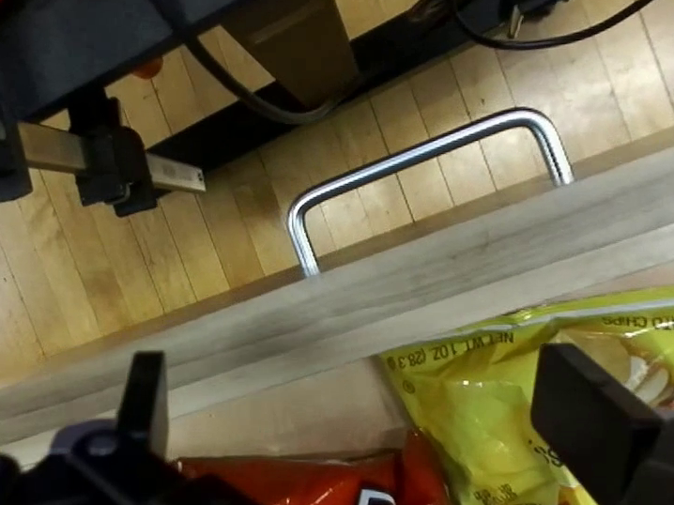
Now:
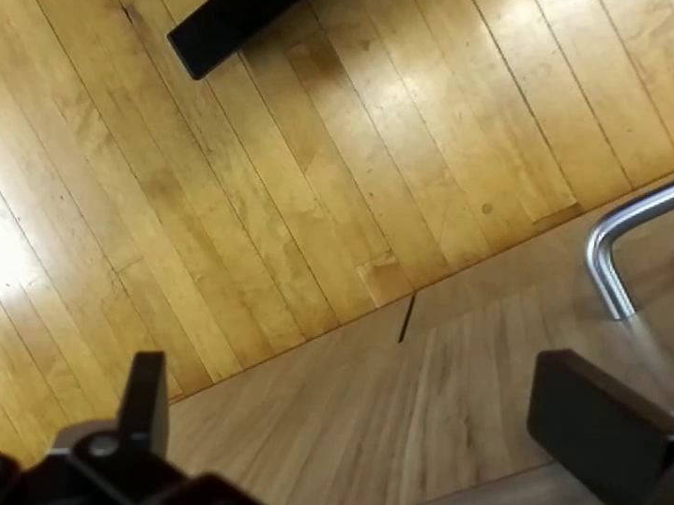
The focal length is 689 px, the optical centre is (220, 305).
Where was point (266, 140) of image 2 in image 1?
[204, 261]
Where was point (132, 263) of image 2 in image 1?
[64, 351]
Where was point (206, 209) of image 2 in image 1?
[140, 313]
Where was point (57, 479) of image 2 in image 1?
on the gripper
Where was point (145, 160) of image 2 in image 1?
[90, 260]
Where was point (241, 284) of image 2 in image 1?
hidden
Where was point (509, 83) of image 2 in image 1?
hidden
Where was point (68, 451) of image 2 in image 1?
on the gripper
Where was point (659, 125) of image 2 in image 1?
hidden
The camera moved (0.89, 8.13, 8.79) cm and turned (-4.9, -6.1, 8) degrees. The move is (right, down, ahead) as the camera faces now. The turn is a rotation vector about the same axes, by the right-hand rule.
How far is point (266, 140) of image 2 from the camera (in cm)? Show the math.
Same point in image 1: (204, 261)
Lens distortion: small
Without the rotation = (204, 261) rotated by (4.9, 6.1, -8) degrees = (267, 199)
Parallax in y = 199 − 140 = 59 px
Pixels from centre = 199 − 305 = -106 px
Depth = (focal length × move down − pixels from centre × move ahead) / parallax = (689 × 8.13 − (-106) × 8.79) / 59 = (5601.57 − (-931.74)) / 59 = 6533.31 / 59 = 110.7 cm
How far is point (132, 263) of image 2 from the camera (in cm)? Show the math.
Same point in image 1: (64, 351)
Lens distortion: small
Without the rotation = (64, 351) rotated by (4.9, 6.1, -8) degrees = (143, 308)
Parallax in y = 308 − 263 = 45 px
Pixels from centre = 308 − 305 = 3 px
Depth = (focal length × move down − pixels from centre × move ahead) / parallax = (689 × 8.13 − 3 × 8.79) / 45 = (5601.57 − 26.37) / 45 = 5575.2 / 45 = 123.9 cm
